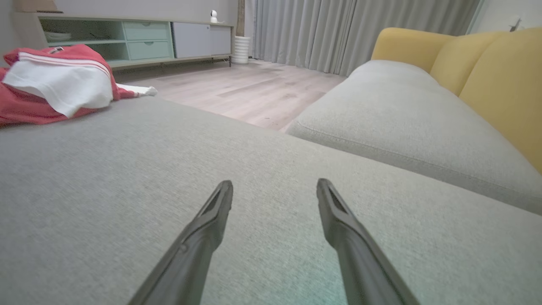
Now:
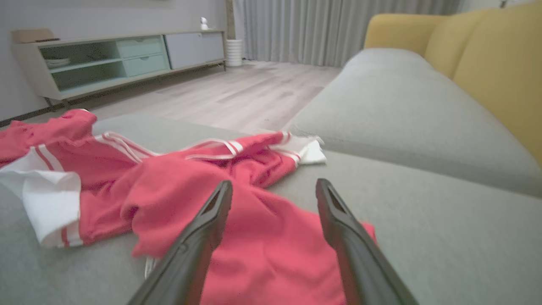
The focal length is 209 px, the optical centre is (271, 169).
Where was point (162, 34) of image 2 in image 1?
[170, 22]
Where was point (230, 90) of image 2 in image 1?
[233, 85]
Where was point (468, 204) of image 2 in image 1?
[491, 219]
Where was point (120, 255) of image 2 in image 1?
[72, 238]
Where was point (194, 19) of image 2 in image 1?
[204, 11]
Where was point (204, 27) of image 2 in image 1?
[213, 20]
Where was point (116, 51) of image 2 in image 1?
[121, 33]
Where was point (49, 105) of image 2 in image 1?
hidden
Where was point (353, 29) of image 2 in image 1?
[362, 39]
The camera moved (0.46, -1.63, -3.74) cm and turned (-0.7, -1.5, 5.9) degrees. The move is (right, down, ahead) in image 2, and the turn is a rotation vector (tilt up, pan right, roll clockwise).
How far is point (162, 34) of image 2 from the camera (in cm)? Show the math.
Match in image 1: (170, 22)
Lens distortion: small
With the camera's turn undone = (170, 22) rotated by (0.7, 1.5, -5.9) degrees = (161, 31)
Shift in y = 31 - 34 = -3 px, too small to triangulate
Depth: about 193.0 cm
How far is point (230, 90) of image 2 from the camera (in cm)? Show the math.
Match in image 1: (233, 85)
Lens distortion: small
With the camera's turn undone = (233, 85) rotated by (0.7, 1.5, -5.9) degrees = (230, 87)
Shift in y = 87 - 90 = -3 px, too small to triangulate
Depth: about 207.1 cm
